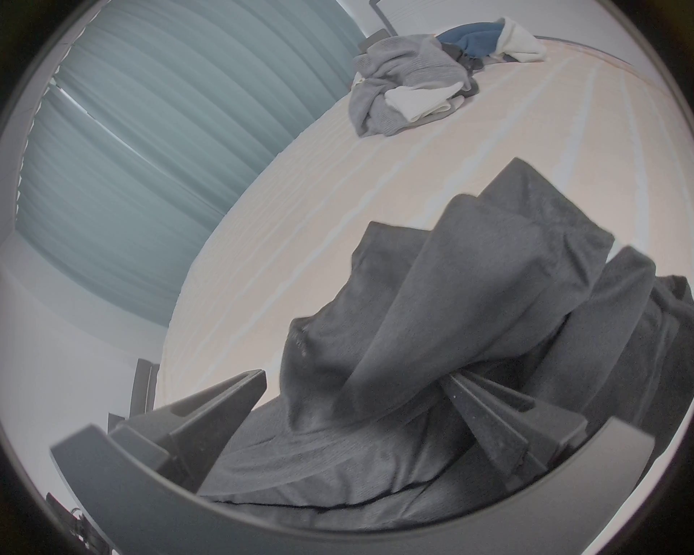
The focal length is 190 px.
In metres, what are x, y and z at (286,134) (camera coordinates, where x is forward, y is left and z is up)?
(1.087, 0.421, 1.001)

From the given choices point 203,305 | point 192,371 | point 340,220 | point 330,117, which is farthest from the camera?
point 330,117

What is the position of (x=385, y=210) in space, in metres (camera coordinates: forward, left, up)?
(0.175, -0.038, 0.065)

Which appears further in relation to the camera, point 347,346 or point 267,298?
point 267,298

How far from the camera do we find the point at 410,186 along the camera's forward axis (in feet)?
0.554

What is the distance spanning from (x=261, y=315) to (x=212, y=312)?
0.815 ft

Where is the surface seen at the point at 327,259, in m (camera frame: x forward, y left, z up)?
(0.193, 0.020, 0.019)

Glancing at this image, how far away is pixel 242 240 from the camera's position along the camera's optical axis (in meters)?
0.454

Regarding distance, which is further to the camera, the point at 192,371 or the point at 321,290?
the point at 192,371

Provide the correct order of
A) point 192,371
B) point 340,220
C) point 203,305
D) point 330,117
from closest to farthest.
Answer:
point 340,220, point 192,371, point 203,305, point 330,117

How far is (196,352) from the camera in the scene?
1.133 ft

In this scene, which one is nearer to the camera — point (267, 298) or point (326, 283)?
point (326, 283)

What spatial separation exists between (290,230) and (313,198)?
0.065 meters

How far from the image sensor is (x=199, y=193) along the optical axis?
3.558 ft

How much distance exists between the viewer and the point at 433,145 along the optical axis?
17.7 centimetres

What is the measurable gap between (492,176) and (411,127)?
0.551 ft

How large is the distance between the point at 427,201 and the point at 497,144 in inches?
4.00

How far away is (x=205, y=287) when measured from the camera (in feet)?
1.719

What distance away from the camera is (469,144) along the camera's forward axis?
147mm

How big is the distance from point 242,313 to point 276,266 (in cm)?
9.3

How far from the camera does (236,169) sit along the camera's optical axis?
3.620 feet

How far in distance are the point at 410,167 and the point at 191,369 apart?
1.843 ft

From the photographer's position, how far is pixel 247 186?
121.6cm
